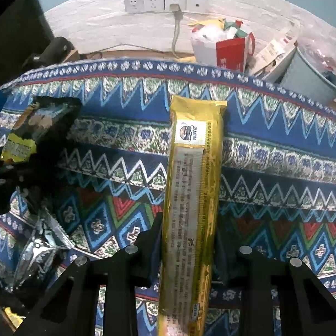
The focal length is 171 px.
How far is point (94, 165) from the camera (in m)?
0.142
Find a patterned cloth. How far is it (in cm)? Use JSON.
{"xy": [292, 168], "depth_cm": 14.5}
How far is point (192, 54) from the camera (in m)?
0.633
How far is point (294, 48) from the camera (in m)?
0.375
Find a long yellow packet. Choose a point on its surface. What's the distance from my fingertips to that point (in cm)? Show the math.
Where the fingertips would meet: at (190, 222), depth: about 12.9 cm
Long yellow packet: at (192, 217), depth: about 9.4 cm
Ahead = object depth - fingertip depth = 9.4 - 12.9 = -3.5 cm
Right of the fingertips: about 0.1 cm
Down from the fingertips: about -1.3 cm
Total distance = sqrt(ahead^2 + right^2 + down^2) = sqrt((-3.5)^2 + 0.1^2 + (-1.3)^2) = 3.7 cm
